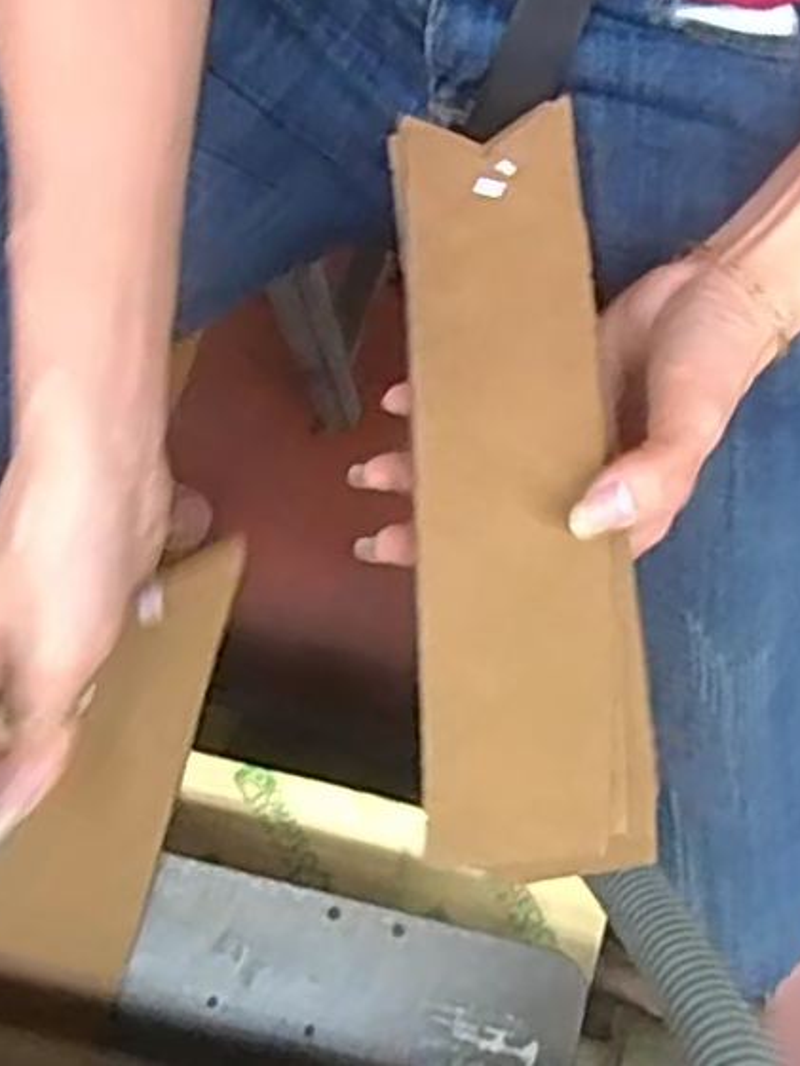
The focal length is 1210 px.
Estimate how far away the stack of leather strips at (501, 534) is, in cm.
37.1
